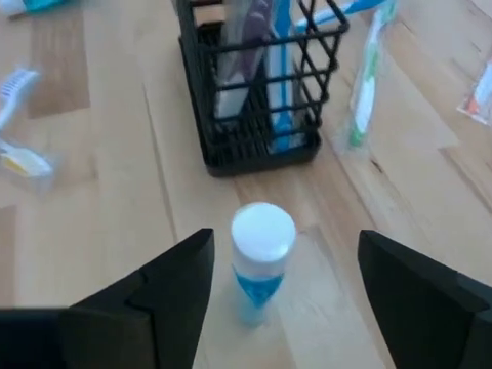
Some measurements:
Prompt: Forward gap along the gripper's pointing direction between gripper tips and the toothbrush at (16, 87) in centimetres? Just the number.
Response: 15.4

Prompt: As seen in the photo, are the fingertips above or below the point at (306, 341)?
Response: above

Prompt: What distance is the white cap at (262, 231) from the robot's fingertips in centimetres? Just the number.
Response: 0.9

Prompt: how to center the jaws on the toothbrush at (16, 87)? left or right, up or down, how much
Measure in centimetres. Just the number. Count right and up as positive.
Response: [-18.5, +3.8]

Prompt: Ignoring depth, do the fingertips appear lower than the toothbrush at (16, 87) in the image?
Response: yes

